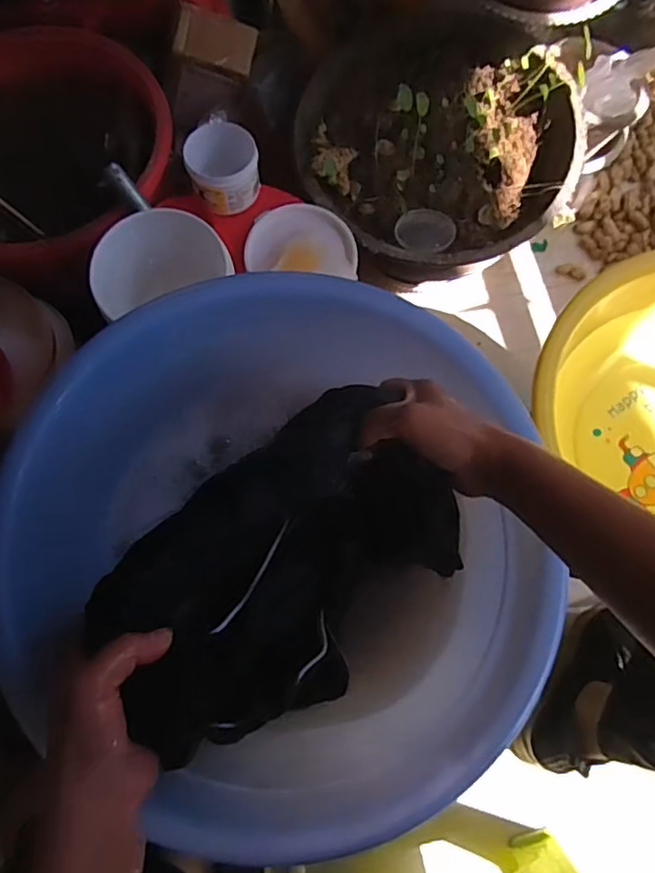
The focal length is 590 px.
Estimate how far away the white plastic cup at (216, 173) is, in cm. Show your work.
Opposite edges: (221, 119), (221, 215)
Physical size ≈ 10.7 cm
Apparent size = 215 − 119 = 96 px
Distance from the camera = focal length × physical size ÷ apparent size = 590 × 10.7 ÷ 96 = 65.8 cm
